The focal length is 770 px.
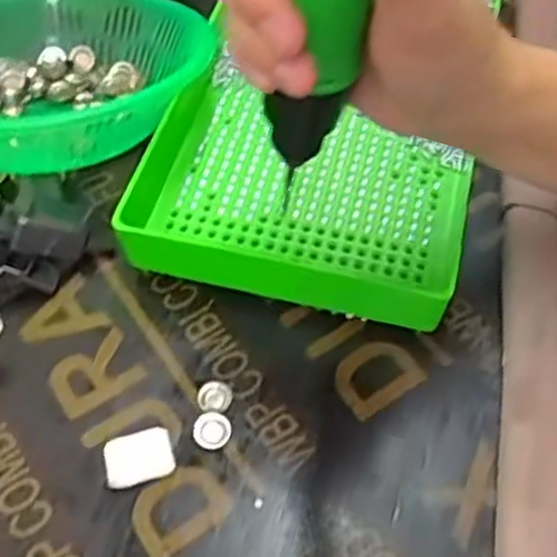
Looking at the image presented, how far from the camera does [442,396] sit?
0.328m

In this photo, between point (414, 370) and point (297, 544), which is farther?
point (414, 370)

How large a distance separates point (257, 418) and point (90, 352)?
0.080m

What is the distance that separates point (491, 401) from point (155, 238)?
0.160 metres

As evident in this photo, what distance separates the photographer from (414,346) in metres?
0.339

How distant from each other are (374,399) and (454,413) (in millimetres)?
35

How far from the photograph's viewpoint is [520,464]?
0.306 m

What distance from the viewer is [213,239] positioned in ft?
1.060

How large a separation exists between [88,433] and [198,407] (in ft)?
0.149

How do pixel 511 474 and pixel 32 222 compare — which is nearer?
pixel 511 474

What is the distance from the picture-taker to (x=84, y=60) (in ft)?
1.397

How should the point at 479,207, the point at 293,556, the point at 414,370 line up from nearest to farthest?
the point at 293,556 < the point at 414,370 < the point at 479,207

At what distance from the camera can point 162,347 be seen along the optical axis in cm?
34.3

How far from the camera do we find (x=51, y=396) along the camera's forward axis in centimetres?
33.1

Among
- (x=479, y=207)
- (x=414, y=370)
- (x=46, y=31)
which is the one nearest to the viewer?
(x=414, y=370)

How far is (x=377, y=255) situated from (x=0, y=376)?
6.71 inches

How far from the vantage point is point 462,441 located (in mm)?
318

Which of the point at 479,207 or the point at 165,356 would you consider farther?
the point at 479,207

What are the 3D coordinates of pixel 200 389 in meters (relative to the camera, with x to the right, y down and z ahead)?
(-0.033, 0.047, 0.332)

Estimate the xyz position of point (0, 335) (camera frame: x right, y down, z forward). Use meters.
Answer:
(-0.124, 0.025, 0.348)

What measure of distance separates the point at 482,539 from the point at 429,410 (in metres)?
0.055

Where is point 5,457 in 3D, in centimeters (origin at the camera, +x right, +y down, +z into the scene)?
(-11.0, 7.2, 31.7)

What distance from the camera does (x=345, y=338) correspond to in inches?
13.44
